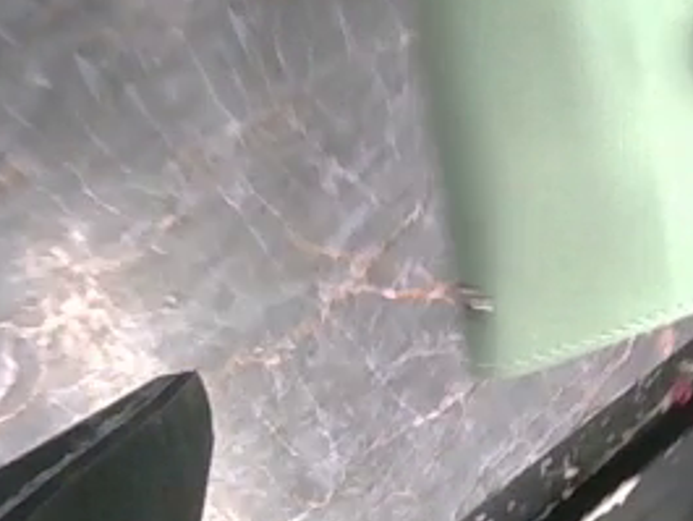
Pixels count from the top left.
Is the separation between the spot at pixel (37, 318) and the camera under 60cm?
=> Yes
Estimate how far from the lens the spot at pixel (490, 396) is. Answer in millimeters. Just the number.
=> 405
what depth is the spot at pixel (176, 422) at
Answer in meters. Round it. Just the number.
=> 0.14
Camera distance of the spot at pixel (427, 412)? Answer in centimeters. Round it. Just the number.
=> 39
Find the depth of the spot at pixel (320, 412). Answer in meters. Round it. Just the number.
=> 0.37
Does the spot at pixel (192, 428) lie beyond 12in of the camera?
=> No
